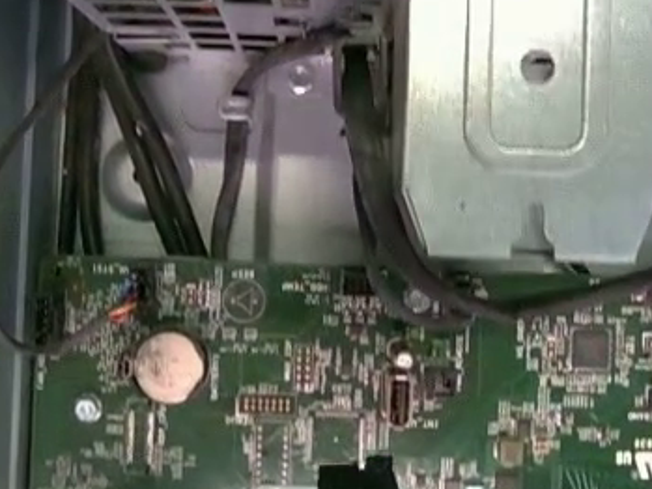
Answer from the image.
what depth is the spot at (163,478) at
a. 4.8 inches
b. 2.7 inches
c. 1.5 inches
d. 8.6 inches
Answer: d
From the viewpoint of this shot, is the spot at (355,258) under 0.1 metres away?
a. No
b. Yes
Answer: a
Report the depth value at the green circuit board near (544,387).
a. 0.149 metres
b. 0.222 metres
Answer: b
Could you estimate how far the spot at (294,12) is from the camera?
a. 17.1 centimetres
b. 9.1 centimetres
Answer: a
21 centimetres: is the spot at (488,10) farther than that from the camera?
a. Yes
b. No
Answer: b
